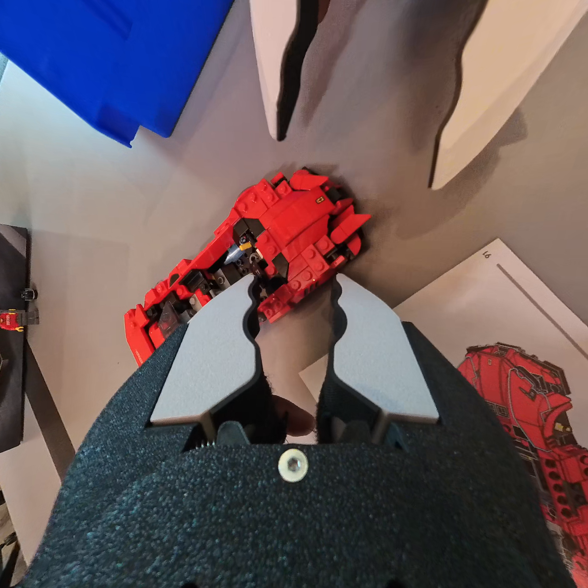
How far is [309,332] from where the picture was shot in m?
0.154

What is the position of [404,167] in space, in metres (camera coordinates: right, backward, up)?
(0.059, -0.131, 0.068)

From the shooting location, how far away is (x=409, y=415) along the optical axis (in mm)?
62

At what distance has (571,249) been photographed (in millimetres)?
106

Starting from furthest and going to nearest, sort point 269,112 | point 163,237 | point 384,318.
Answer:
1. point 163,237
2. point 269,112
3. point 384,318

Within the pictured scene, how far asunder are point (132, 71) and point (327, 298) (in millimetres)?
184

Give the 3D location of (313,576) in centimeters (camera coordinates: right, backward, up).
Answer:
(0.3, -3.7, -4.3)

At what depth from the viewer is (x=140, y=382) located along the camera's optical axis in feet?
0.235

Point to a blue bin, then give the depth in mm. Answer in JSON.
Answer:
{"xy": [95, 63], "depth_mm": 137}

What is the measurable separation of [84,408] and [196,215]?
0.232m

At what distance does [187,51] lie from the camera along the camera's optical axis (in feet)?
0.552

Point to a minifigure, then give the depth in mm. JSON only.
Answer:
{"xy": [13, 318], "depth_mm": 263}

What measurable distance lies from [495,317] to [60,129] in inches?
16.34

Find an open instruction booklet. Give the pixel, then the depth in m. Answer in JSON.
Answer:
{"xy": [477, 334], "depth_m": 0.119}

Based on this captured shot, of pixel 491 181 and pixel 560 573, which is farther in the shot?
pixel 491 181

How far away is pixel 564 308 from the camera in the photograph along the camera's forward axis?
107mm

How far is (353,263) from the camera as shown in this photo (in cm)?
14.3

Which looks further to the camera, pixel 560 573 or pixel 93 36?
pixel 93 36

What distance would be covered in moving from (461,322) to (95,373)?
0.310 meters

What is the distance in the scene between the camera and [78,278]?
0.826 feet
